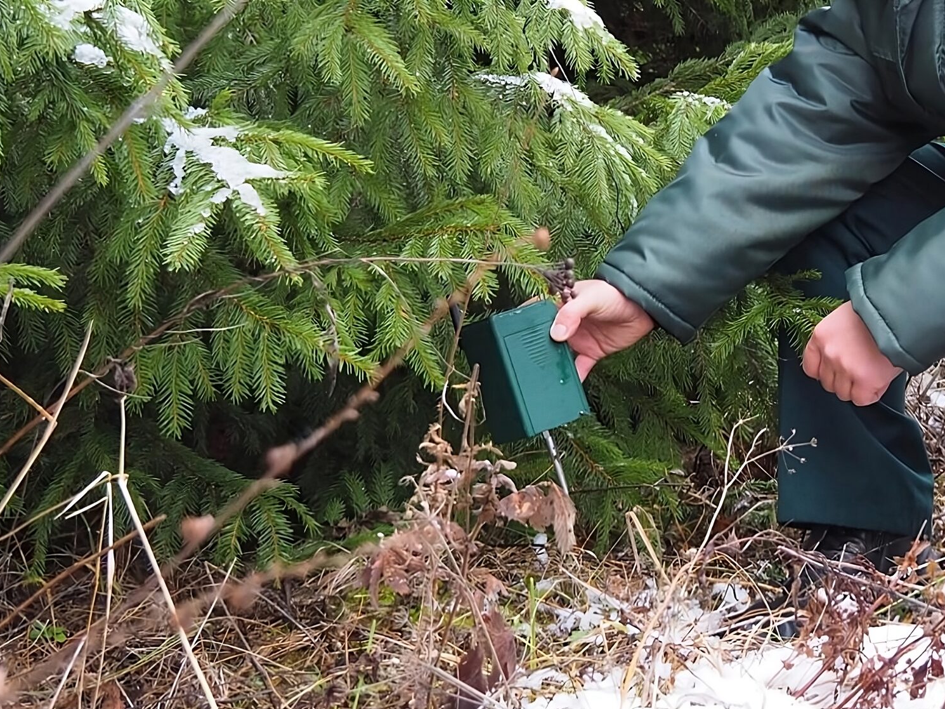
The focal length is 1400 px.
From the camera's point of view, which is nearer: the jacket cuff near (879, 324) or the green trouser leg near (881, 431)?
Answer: The jacket cuff.
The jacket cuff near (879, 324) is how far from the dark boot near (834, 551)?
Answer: About 1.2 ft.
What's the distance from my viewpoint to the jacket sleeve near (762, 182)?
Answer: About 4.9 ft.
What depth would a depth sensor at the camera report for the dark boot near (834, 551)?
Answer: About 5.3 ft.
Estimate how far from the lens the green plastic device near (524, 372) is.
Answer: About 4.7 ft.
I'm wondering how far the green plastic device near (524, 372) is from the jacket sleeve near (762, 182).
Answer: About 1.1 ft.
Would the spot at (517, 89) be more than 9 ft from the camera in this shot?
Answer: No.
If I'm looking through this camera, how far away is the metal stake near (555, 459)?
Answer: About 4.8 ft.
